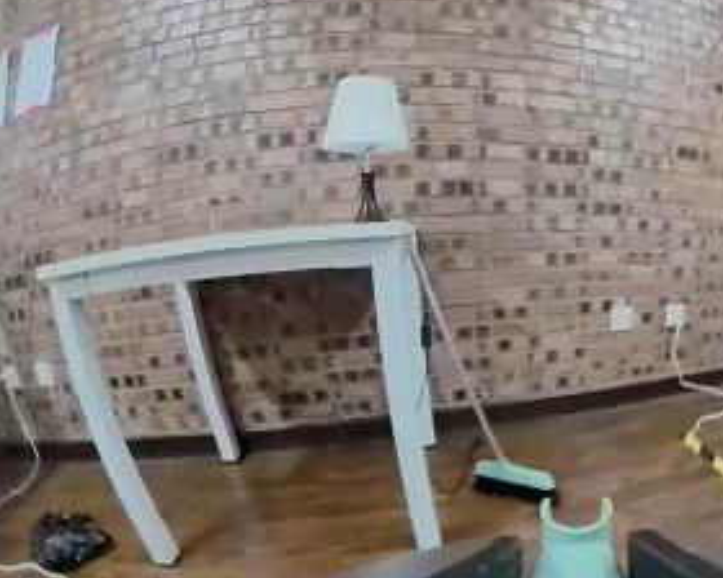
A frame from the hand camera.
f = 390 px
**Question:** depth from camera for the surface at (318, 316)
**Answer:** 135.2 cm

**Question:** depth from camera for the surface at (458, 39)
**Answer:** 116.3 cm

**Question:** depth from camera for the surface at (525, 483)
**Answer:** 85.7 cm

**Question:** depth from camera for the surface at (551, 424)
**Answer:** 123.2 cm

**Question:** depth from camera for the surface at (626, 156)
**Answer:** 111.7 cm

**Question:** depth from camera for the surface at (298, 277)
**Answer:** 134.4 cm

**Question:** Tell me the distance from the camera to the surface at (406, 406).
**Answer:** 76.7 cm

